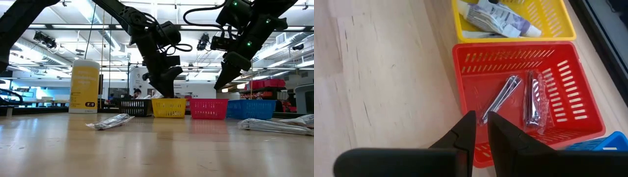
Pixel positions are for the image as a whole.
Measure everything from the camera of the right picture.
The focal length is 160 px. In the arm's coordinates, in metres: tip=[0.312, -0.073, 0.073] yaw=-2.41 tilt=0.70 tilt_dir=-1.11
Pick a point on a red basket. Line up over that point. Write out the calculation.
Red basket: pixel (588, 113)
Spot straight below the gripper: (463, 126)
Error right in the picture ≈ 0.136 m
Error up in the picture ≈ 0.014 m
Picture right, in the arm's axes = (cos(yaw), sin(yaw)) = (cos(-2.41), sin(-2.41)) = (-0.744, -0.668)
Picture up, in the arm's axes = (-sin(yaw), cos(yaw)) = (0.668, -0.744)
Move = error right × picture right + error up × picture up = 0.136 × (-0.744, -0.668) + 0.014 × (0.668, -0.744) = (-0.092, -0.101) m
New position = tip + move = (0.312, -0.073) + (-0.092, -0.101) = (0.220, -0.174) m
Length of the move = √((-0.092)² + (-0.101)²) = 0.137 m
Already lined up (within 0.02 m)? 0.137 ≥ 0.02, so no
